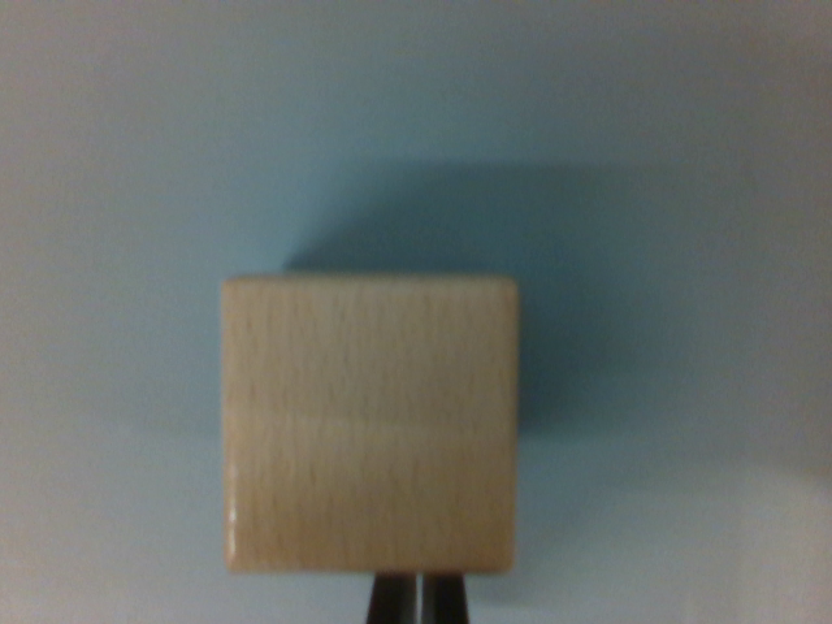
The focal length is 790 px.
Can you tell how far the wooden cube seen at <371, 423> is from the camera?
11.7 centimetres.
Measure the width of the wooden cube seen at <371, 423> from the image.
4.3 centimetres.
So how far away from us is the blue table seen at <117, 195> in this picture?
15.9 centimetres.
